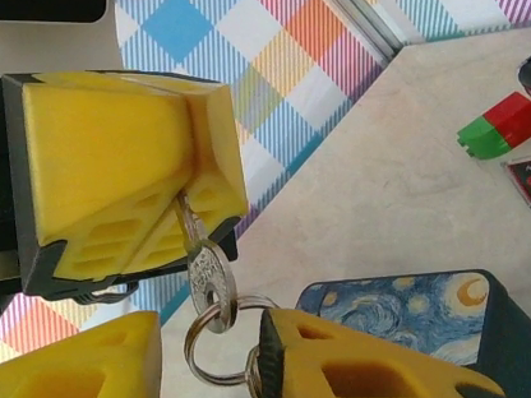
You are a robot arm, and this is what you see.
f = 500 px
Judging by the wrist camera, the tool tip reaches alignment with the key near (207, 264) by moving up.
